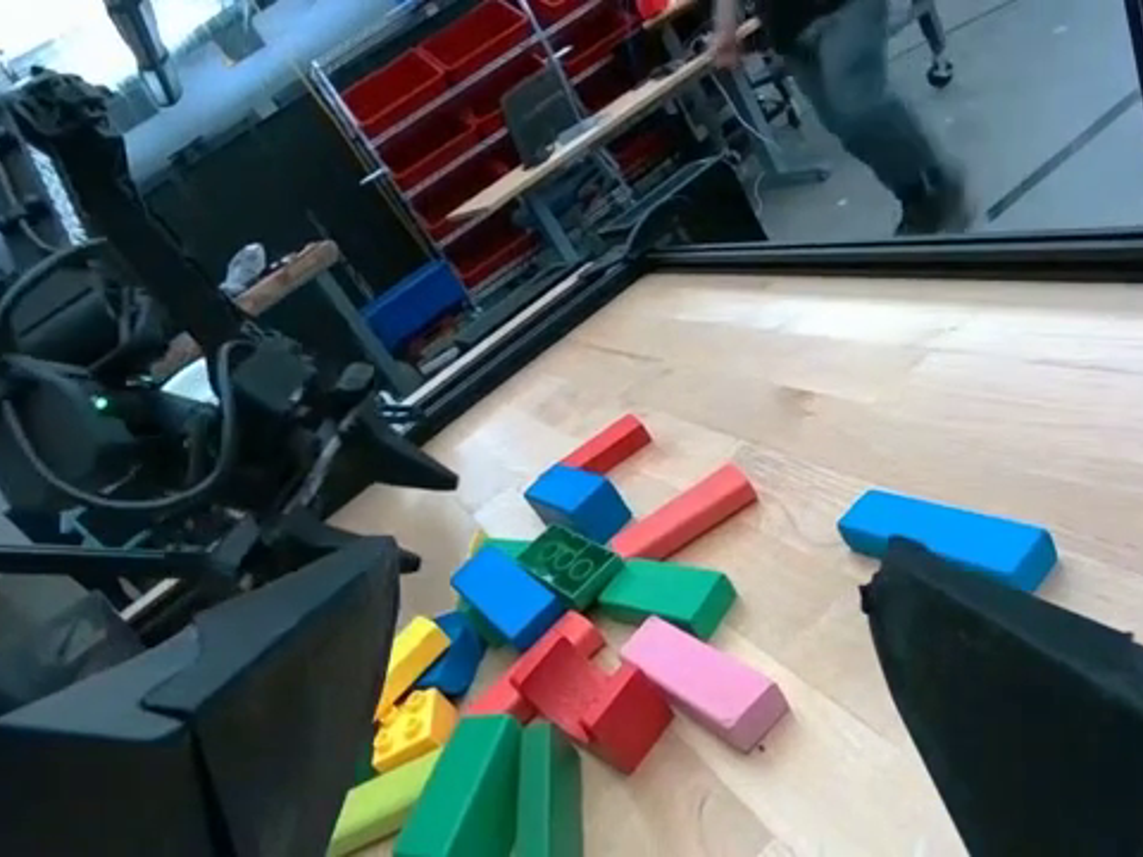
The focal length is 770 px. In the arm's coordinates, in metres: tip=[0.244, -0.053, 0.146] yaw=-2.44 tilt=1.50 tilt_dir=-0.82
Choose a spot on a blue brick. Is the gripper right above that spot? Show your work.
Blue brick: at (498, 586)
Spot straight below the gripper: below the picture
Offset right in the picture: about -0.135 m
Offset up in the picture: about 0.225 m
Picture right, in the arm's axes = (cos(yaw), sin(yaw)) = (cos(-2.44), sin(-2.44)) = (-0.764, -0.645)
Picture up, in the arm's axes = (-sin(yaw), cos(yaw)) = (0.645, -0.764)
Move = offset right * picture right + offset up * picture up = -0.135 * (-0.764, -0.645) + 0.225 * (0.645, -0.764) = (0.248, -0.085) m
Target = tip + move = (0.244, -0.053) + (0.248, -0.085) = (0.492, -0.138) m
Distance to move = sqrt(0.248^2 + (-0.085)^2) = 0.262 m
Lined up (within 0.02 m)? 0.262 >= 0.02, so no
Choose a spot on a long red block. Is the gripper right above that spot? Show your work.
Long red block: at (720, 496)
Spot straight below the gripper: below the picture
Offset right in the picture: about -0.019 m
Offset up in the picture: about 0.241 m
Picture right, in the arm's axes = (cos(yaw), sin(yaw)) = (cos(-2.44), sin(-2.44)) = (-0.764, -0.645)
Picture up, in the arm's axes = (-sin(yaw), cos(yaw)) = (0.645, -0.764)
Move = offset right * picture right + offset up * picture up = -0.019 * (-0.764, -0.645) + 0.241 * (0.645, -0.764) = (0.170, -0.172) m
Target = tip + move = (0.244, -0.053) + (0.170, -0.172) = (0.414, -0.225) m
Distance to move = sqrt(0.170^2 + (-0.172)^2) = 0.242 m
Lined up (within 0.02 m)? 0.242 >= 0.02, so no
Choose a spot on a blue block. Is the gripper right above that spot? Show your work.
Blue block: at (1006, 548)
Spot straight below the gripper: below the picture
Offset right in the picture: about 0.068 m
Offset up in the picture: about 0.128 m
Picture right, in the arm's axes = (cos(yaw), sin(yaw)) = (cos(-2.44), sin(-2.44)) = (-0.764, -0.645)
Picture up, in the arm's axes = (-sin(yaw), cos(yaw)) = (0.645, -0.764)
Move = offset right * picture right + offset up * picture up = 0.068 * (-0.764, -0.645) + 0.128 * (0.645, -0.764) = (0.031, -0.142) m
Target = tip + move = (0.244, -0.053) + (0.031, -0.142) = (0.275, -0.195) m
Distance to move = sqrt(0.031^2 + (-0.142)^2) = 0.145 m
Lined up (within 0.02 m)? 0.145 >= 0.02, so no
